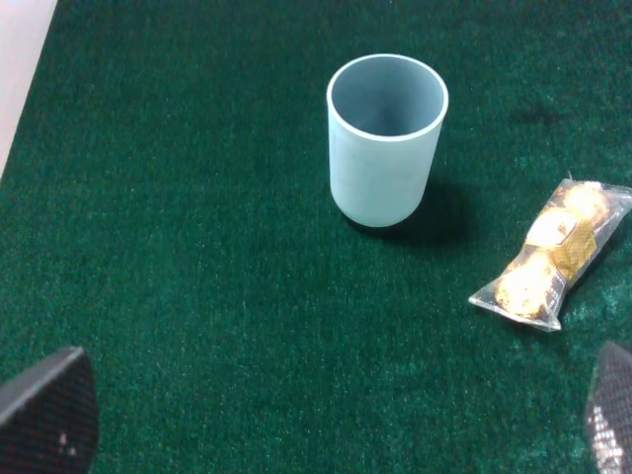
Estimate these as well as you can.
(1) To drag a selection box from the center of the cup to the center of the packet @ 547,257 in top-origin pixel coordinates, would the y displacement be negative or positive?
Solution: positive
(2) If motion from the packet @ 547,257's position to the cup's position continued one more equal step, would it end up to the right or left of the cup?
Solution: left
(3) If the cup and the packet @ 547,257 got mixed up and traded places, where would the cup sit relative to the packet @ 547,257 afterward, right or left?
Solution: right
